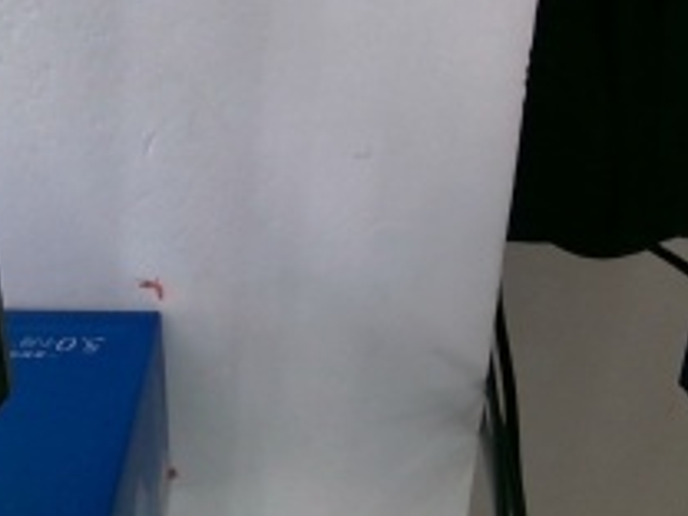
In camera coordinates, the surface at (x=540, y=408) has a depth of 113.6 centimetres.
From the camera's viewpoint, the farther of the surface at (x=656, y=451) and the surface at (x=511, y=97) is the surface at (x=656, y=451).
The distance between the lens and the surface at (x=219, y=339) is 30.8 centimetres.
Judging by eye, the surface at (x=236, y=481) is 34.0 centimetres from the camera.
The surface at (x=540, y=408) and the surface at (x=656, y=451) are 22.0 centimetres apart.
From where the picture was taken, the surface at (x=580, y=514) is about 124.0 centimetres away.
The direct distance between the surface at (x=451, y=296) and the surface at (x=511, y=97) works out to 8.6 centimetres.
The surface at (x=451, y=296) lies at roughly 31.3 centimetres from the camera.
